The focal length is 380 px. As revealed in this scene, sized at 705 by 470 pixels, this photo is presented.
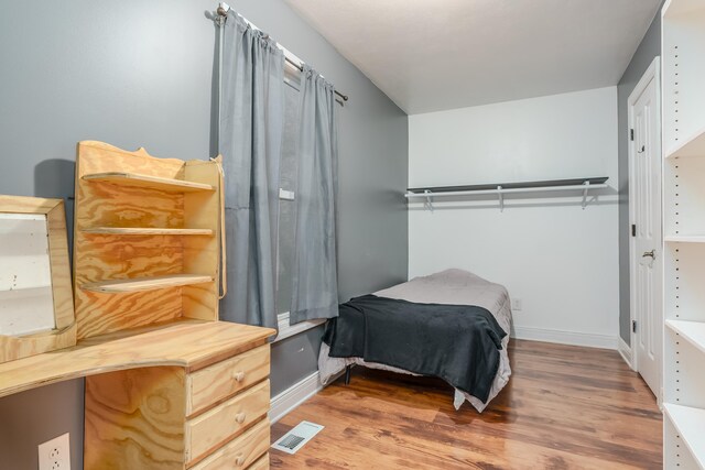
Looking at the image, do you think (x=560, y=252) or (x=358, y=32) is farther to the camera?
(x=560, y=252)

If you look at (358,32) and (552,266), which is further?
(552,266)

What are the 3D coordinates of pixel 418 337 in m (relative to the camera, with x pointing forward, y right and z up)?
(2.51, 0.43, -0.67)

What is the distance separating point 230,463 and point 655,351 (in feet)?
8.88

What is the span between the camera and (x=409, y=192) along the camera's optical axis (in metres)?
4.44

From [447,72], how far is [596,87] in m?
1.54

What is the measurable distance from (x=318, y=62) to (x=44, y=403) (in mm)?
2448

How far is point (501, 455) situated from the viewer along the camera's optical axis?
188 cm

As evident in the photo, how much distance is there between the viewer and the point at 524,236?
4023 mm

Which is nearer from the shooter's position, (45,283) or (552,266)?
(45,283)

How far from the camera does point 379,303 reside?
288cm

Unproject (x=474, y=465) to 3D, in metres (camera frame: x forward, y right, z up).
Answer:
(1.80, 0.57, -1.08)

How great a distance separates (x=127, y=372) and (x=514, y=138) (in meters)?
3.99

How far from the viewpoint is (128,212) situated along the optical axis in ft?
4.68

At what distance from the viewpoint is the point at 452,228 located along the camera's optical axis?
435 cm

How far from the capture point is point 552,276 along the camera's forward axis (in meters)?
3.89

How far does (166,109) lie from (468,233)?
3409 mm

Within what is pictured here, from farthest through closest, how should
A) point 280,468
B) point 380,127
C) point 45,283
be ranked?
point 380,127 → point 280,468 → point 45,283

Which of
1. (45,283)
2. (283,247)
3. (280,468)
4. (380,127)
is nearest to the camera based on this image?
(45,283)

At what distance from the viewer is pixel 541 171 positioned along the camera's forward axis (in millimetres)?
3939

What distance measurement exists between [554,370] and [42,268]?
330 cm

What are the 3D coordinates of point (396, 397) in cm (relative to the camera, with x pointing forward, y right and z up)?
(254, 29, -108)

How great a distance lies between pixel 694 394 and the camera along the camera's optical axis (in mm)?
1251
